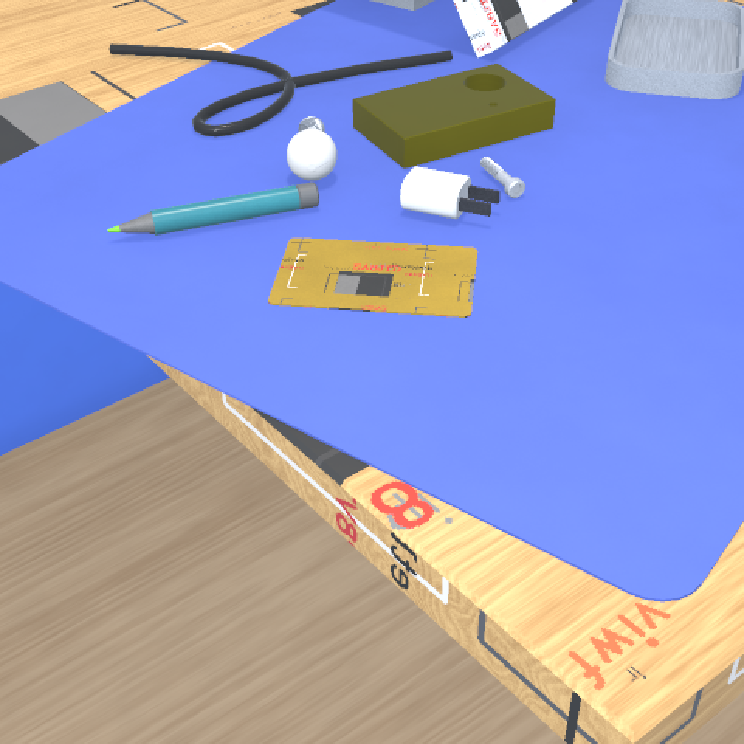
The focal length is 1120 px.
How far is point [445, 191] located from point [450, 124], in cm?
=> approx. 7 centimeters
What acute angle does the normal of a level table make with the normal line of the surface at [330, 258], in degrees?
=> approx. 0°
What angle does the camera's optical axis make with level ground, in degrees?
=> approx. 38°
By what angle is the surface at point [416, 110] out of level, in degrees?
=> approx. 0°
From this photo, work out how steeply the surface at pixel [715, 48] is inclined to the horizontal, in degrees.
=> approx. 0°
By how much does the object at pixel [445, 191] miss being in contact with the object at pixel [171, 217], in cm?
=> approx. 4 centimeters
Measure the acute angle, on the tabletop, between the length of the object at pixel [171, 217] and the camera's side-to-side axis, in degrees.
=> approx. 19°
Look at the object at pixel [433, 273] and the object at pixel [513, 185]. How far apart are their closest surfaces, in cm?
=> approx. 5 centimeters
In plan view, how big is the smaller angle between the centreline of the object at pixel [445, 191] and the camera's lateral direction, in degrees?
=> approx. 23°
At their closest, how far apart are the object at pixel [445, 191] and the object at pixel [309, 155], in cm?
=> approx. 4 centimeters
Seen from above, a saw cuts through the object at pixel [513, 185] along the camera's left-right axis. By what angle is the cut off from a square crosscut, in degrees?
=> approx. 23°
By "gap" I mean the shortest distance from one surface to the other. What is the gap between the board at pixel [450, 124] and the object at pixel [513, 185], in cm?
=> approx. 2 centimeters
